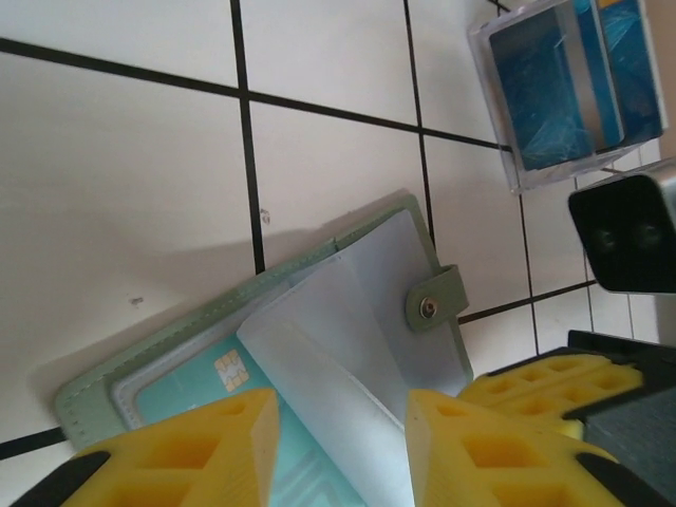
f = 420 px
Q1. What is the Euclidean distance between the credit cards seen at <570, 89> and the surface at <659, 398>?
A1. 0.199 m

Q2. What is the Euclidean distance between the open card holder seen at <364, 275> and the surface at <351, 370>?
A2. 0.040 m

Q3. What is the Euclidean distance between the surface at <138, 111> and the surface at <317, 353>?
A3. 0.096 m

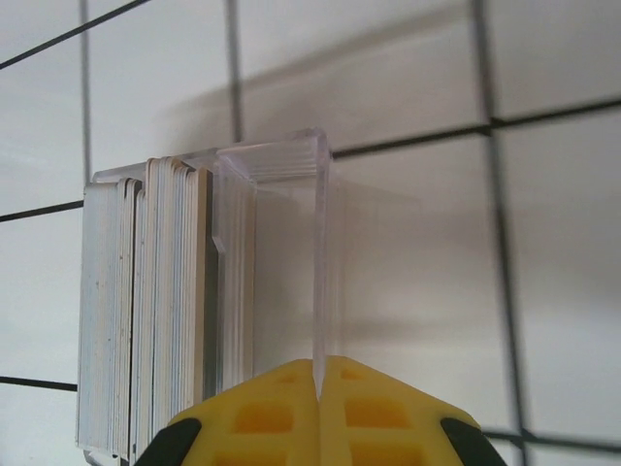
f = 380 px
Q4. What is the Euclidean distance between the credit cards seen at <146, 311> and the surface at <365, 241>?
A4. 0.078 m

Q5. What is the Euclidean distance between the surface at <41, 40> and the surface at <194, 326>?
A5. 0.225 m

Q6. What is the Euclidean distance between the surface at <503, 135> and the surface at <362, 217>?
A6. 0.054 m

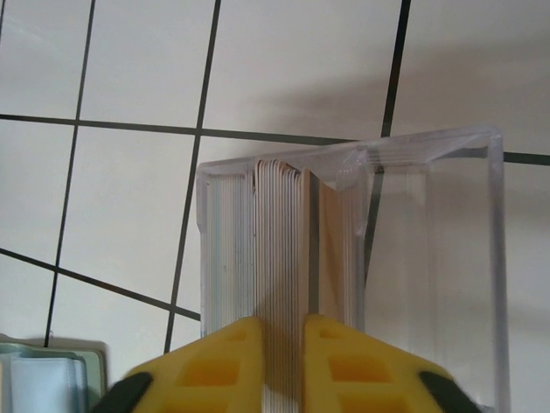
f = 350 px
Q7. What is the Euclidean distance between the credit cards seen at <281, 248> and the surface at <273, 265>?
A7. 0.005 m

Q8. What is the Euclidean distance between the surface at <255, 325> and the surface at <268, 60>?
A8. 0.138 m

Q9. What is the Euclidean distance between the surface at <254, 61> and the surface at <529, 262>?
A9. 0.152 m

